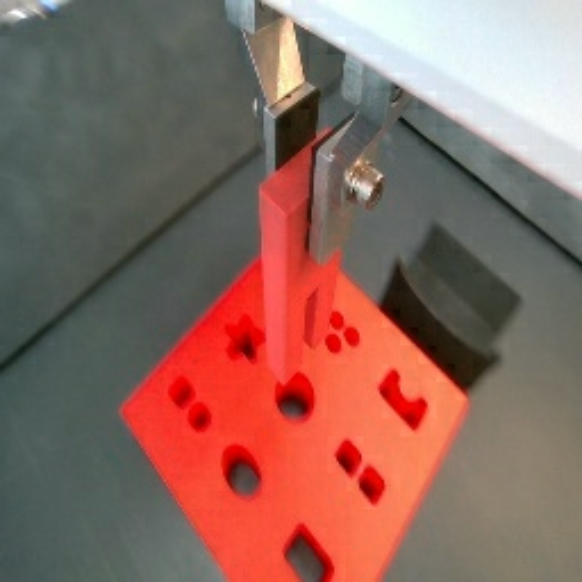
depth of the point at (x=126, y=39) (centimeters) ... 40.3
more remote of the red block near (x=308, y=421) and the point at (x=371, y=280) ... point at (x=371, y=280)
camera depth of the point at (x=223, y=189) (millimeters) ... 491
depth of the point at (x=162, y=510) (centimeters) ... 33.1
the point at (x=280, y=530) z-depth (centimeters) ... 28.3
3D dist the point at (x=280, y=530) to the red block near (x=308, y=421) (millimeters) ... 71
